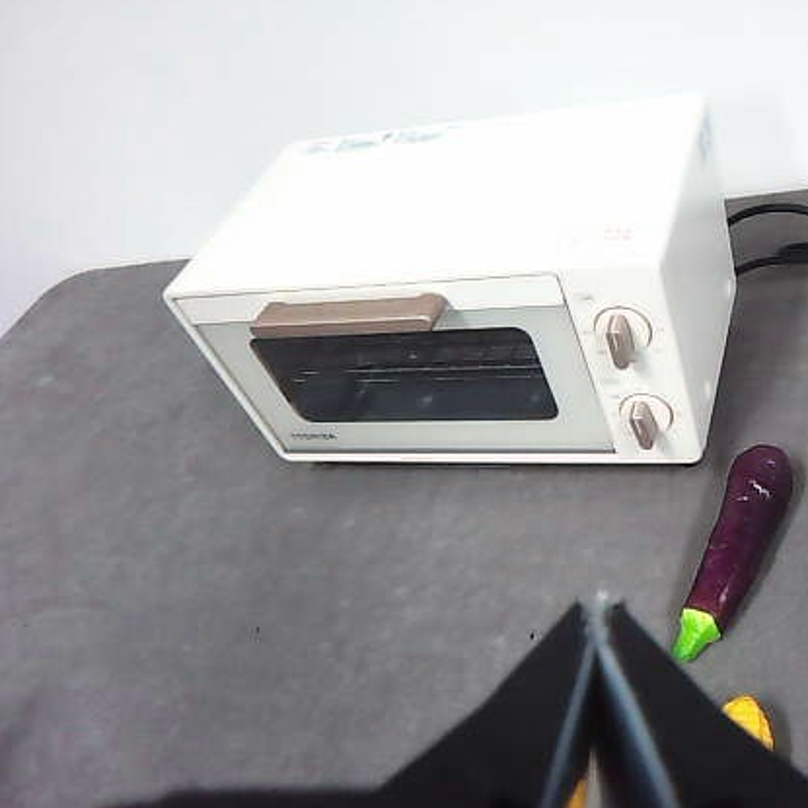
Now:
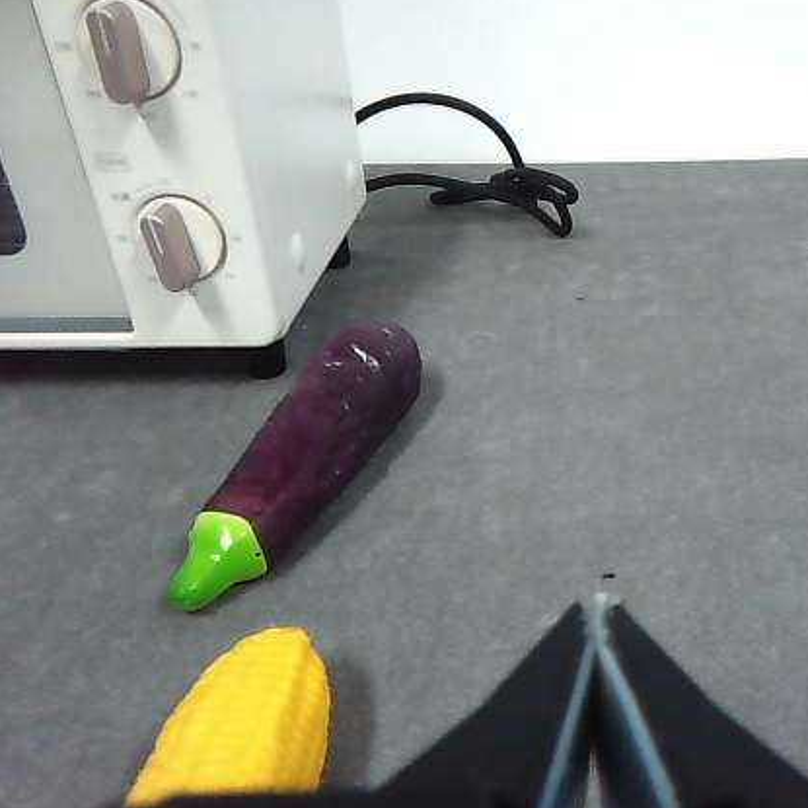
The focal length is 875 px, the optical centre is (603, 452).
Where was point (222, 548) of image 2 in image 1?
[699, 630]
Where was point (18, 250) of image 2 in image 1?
[554, 417]
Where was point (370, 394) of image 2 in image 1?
[766, 512]
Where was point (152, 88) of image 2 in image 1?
[636, 349]
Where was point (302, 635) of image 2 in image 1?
[757, 706]
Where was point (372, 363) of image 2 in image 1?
[766, 493]
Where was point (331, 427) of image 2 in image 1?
[747, 545]
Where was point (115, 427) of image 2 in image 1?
[610, 511]
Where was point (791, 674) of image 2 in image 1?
out of view
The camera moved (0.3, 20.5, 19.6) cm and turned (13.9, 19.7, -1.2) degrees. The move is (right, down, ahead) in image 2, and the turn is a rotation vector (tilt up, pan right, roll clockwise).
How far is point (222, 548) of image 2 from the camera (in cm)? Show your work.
Match in image 1: (699, 630)
Lens distortion: small
Without the rotation = (699, 630) rotated by (-13.9, -19.7, 1.2) degrees = (381, 876)
Shift in y = 876 - 548 = 328 px
Pixels from centre = 876 - 452 = 424 px
Depth = (focal length * move down - pixels from centre * move ahead) / shift = (875 * 20.5 - 424 * 19.6) / 328 = (17937.5 - 8310.4) / 328 = 9627.1 / 328 = 29.4 cm
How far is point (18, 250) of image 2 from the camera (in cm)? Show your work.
Match in image 1: (554, 417)
Lens distortion: small
Without the rotation = (554, 417) rotated by (-13.9, -19.7, 1.2) degrees = (226, 636)
Shift in y = 636 - 250 = 386 px
Pixels from centre = 636 - 452 = 184 px
Depth = (focal length * move down - pixels from centre * move ahead) / shift = (875 * 20.5 - 184 * 19.6) / 386 = (17937.5 - 3606.4) / 386 = 14331.1 / 386 = 37.1 cm
